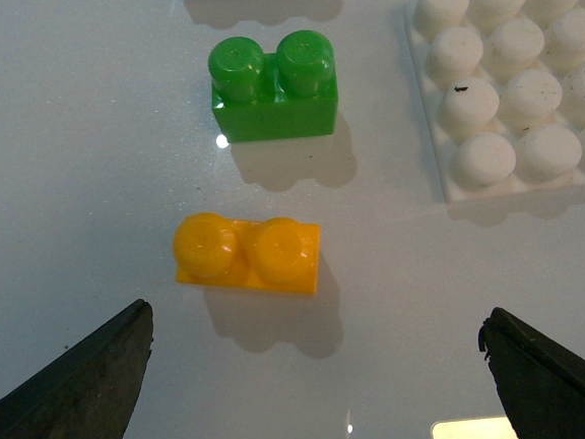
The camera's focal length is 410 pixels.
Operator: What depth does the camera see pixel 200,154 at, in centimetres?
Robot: 23.8 cm.
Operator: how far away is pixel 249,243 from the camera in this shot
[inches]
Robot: 6.5 in.
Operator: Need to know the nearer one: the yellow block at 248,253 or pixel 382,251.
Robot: The yellow block at 248,253.
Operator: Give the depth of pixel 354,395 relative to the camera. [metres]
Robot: 0.200 m.
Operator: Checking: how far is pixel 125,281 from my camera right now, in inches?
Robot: 8.6 in.
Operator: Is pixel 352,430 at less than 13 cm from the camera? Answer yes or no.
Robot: No.
